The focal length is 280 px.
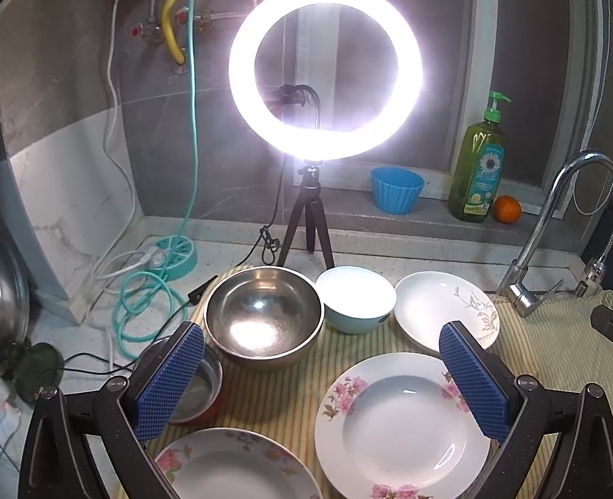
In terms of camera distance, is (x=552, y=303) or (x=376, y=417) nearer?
(x=376, y=417)

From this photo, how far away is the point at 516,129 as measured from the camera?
517 mm

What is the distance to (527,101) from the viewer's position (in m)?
0.46

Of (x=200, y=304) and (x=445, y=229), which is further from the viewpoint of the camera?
(x=445, y=229)

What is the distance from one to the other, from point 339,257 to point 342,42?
0.46m

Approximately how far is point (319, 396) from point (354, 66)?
0.59 m

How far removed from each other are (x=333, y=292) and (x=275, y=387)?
14.3cm

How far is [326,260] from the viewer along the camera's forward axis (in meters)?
0.49

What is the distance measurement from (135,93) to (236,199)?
0.32 metres

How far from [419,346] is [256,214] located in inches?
15.76

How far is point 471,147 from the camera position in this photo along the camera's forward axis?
1.509ft

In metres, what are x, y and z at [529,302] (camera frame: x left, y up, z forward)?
(-0.378, -0.095, 0.361)

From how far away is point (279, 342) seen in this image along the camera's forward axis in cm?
34.3

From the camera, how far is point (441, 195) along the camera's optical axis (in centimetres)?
61.2

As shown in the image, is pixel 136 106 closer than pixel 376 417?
No

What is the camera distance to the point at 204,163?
0.52 metres

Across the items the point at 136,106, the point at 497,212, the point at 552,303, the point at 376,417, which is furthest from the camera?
the point at 497,212

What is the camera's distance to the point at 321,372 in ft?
1.08

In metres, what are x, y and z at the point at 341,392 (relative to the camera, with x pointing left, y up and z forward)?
(-0.037, -0.160, 0.285)

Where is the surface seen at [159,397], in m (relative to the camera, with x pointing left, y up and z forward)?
(0.048, -0.048, 0.072)

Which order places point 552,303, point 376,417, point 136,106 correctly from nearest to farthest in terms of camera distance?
point 376,417 → point 552,303 → point 136,106

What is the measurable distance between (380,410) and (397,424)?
2.8 cm

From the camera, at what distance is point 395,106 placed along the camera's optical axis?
0.34 meters
